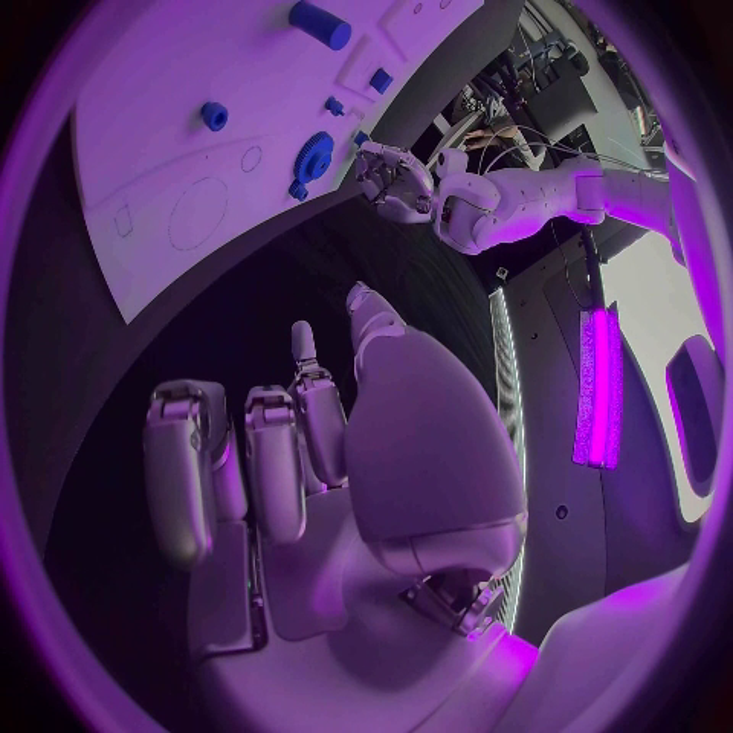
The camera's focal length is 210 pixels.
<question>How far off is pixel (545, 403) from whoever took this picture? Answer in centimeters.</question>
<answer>approx. 115.5 cm</answer>
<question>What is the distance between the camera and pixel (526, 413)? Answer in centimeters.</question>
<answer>approx. 126.5 cm</answer>
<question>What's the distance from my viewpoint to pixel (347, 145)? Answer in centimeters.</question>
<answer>approx. 25.5 cm</answer>
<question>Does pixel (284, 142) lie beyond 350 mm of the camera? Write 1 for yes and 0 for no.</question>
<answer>0</answer>
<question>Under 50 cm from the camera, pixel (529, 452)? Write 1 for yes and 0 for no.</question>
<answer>0</answer>
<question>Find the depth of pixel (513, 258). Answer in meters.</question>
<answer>approx. 2.230 m</answer>
